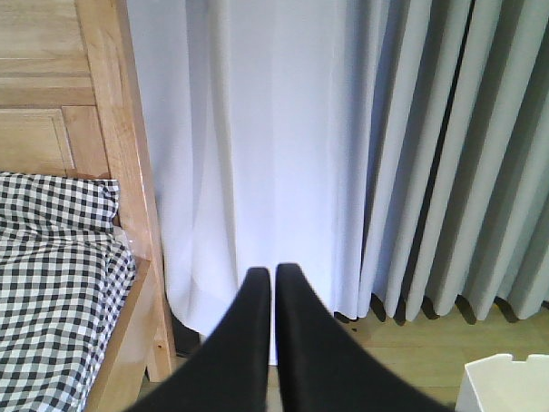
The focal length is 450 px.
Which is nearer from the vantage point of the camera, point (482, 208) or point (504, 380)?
point (504, 380)

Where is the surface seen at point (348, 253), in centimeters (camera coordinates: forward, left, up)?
(121.5, -19.8, -12.8)

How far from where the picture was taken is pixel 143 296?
921 mm

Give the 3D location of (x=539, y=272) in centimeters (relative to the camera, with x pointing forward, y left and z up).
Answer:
(127.1, -73.2, -18.3)

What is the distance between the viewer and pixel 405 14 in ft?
2.959

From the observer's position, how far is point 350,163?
1.076m

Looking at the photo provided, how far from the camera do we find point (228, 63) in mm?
820

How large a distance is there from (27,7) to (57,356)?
0.544 m

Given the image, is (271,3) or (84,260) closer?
(84,260)

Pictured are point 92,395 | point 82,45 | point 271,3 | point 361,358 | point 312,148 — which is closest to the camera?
point 361,358

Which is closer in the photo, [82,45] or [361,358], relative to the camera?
[361,358]

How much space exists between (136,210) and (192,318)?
0.304m

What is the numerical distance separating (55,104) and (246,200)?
40.5 cm

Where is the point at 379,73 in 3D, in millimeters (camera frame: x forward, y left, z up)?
(985, -233, 294)

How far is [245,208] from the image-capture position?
96.4 centimetres

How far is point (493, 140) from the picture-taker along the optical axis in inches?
41.79

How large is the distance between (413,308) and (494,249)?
0.902ft

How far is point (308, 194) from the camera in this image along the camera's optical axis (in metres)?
0.995

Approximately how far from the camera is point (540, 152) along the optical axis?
1.073 meters

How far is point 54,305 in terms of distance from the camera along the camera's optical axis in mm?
682

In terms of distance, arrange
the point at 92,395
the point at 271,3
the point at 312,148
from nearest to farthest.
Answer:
the point at 92,395, the point at 271,3, the point at 312,148

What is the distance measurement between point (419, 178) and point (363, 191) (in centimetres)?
13.9

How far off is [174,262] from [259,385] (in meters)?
1.000
